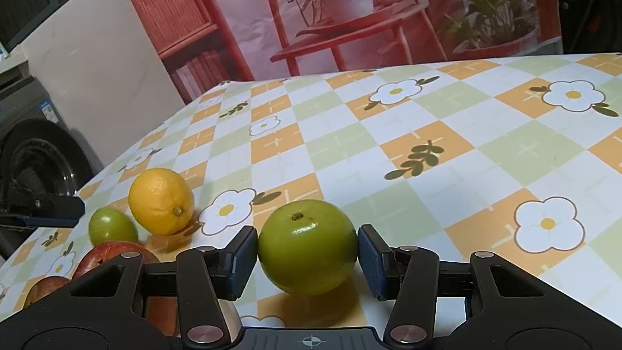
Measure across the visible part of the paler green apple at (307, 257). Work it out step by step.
Real span: about 4.1 cm
Edge pixels: (307, 199), (307, 295)
Span in pixels = 295 - 199 = 96 px
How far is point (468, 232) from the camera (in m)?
0.165
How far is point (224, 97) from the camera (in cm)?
60.8
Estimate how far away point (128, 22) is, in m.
1.086
